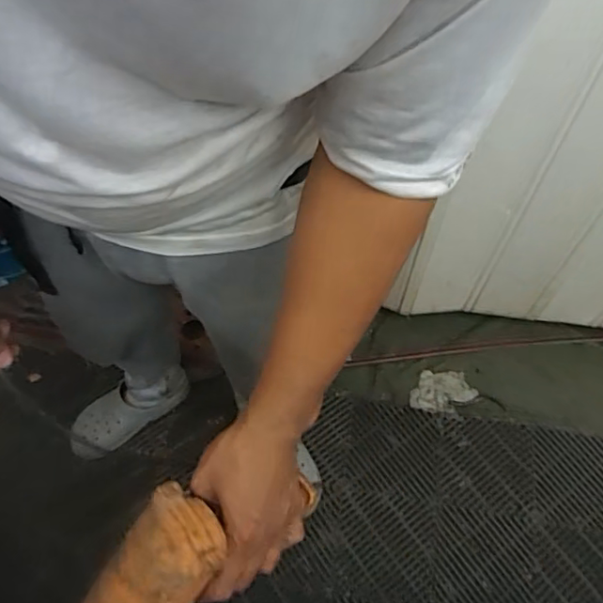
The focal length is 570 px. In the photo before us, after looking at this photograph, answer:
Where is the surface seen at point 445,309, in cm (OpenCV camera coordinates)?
(33.7, 1.7, 133.2)

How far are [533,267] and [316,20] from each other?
1.029 m

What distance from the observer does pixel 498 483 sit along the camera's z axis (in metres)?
1.235

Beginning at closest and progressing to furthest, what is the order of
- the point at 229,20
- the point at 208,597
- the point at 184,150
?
the point at 229,20 → the point at 184,150 → the point at 208,597

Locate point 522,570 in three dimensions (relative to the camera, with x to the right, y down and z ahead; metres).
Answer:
(0.444, 0.538, 1.158)

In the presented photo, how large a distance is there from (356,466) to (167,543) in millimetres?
890

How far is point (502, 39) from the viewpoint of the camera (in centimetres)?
26.3

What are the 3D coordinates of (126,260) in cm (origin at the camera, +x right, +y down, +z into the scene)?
(-17.0, -4.0, 55.4)

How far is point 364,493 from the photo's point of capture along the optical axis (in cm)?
122.3

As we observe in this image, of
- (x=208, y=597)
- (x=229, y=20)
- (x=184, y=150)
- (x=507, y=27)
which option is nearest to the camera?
(x=229, y=20)

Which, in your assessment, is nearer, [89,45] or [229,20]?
[229,20]

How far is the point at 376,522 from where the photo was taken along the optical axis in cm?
119.6

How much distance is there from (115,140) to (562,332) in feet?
4.265

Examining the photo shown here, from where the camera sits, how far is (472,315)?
4.490ft

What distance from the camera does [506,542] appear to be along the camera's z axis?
1179mm

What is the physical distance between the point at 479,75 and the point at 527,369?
120.4 cm

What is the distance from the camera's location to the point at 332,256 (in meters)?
0.379

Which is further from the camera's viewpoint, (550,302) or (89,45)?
(550,302)

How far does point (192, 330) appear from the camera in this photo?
4.322ft

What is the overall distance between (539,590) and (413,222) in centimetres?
106.6

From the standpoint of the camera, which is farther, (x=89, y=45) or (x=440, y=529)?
(x=440, y=529)

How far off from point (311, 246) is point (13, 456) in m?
1.093

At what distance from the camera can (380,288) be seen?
0.403m
